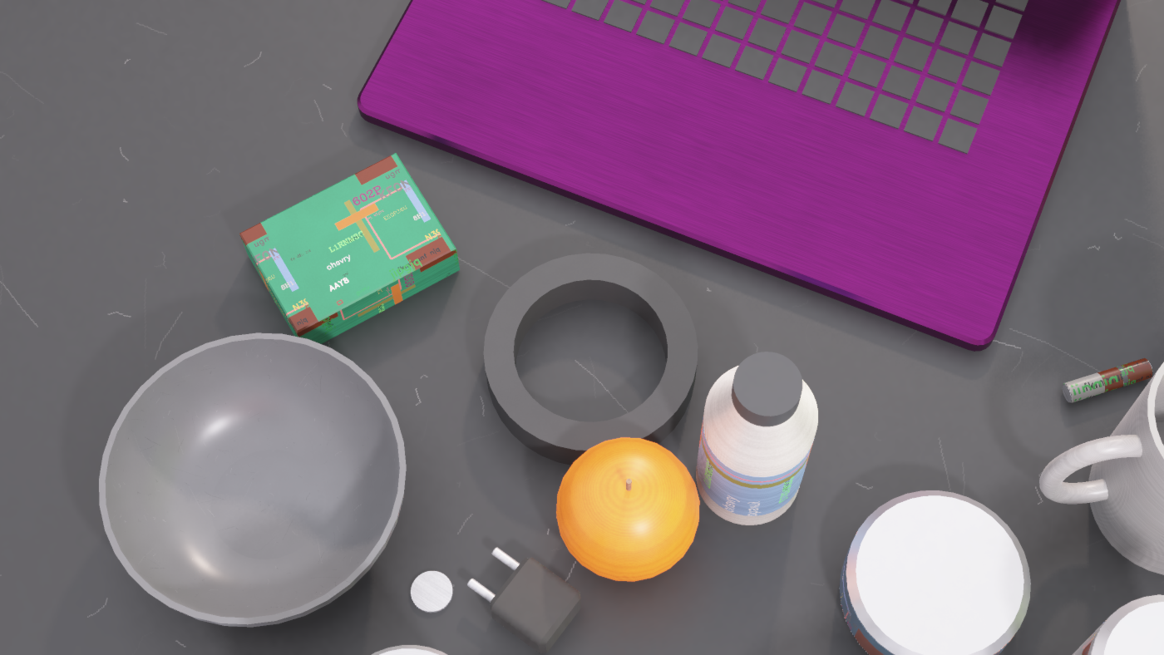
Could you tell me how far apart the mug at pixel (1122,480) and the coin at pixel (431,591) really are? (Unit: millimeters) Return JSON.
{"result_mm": 327}

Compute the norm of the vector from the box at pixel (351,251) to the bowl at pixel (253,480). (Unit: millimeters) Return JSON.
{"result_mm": 124}

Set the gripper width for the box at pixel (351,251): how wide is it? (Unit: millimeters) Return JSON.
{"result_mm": 91}

